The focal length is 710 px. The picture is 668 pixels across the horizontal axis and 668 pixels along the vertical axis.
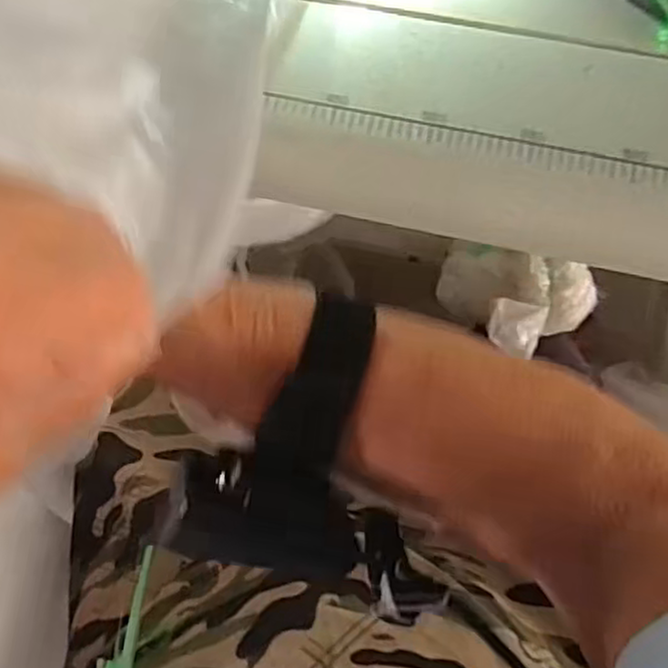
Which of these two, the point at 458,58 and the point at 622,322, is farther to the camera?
the point at 622,322

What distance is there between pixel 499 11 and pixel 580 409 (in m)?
0.252

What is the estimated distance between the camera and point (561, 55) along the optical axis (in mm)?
388

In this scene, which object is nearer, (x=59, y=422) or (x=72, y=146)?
(x=59, y=422)

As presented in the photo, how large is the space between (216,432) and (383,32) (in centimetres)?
25.1

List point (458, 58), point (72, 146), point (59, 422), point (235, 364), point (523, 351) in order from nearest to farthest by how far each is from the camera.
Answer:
point (59, 422), point (72, 146), point (235, 364), point (458, 58), point (523, 351)

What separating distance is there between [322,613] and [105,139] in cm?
24.2

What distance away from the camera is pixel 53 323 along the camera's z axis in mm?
119

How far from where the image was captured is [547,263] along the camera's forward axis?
53.1 centimetres

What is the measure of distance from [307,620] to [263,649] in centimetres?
2.5

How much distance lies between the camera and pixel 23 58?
211 mm

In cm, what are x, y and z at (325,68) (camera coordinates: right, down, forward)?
(-0.7, -13.8, 37.0)

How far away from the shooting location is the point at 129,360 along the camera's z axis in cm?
15.8

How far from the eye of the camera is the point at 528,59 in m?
0.386

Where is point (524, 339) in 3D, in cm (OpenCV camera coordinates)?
(13.5, 0.5, 54.4)

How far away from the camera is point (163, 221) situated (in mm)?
205

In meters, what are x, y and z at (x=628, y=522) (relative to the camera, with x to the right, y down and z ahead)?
(0.086, 0.057, 0.226)

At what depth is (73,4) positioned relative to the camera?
23.8 cm

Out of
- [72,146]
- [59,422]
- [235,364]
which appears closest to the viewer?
[59,422]

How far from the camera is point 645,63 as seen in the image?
385 millimetres

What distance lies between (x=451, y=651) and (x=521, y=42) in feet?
1.012

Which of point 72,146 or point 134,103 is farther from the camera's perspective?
point 134,103
